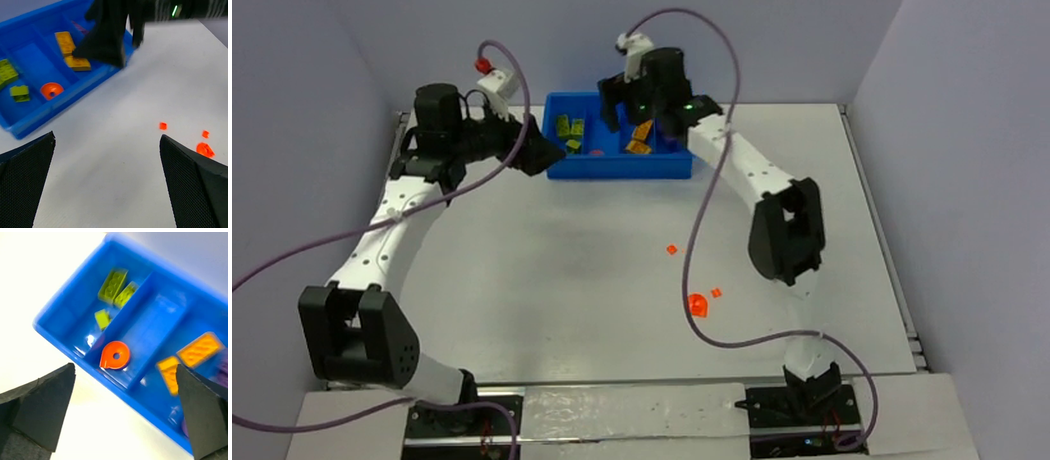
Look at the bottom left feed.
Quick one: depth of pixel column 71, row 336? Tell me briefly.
Looks like 35.0 cm.

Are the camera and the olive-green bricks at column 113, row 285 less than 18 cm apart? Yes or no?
No

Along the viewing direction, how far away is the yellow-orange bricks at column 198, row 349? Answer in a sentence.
The depth is 27.8 cm.

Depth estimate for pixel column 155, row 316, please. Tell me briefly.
33.1 cm.

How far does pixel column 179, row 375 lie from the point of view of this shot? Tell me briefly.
Roughly 13.8 cm from the viewpoint.

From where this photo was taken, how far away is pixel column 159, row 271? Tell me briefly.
Around 28.6 cm.

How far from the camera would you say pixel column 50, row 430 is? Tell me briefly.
Looks like 11.2 cm.

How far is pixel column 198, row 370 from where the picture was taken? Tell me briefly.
About 29.9 cm.

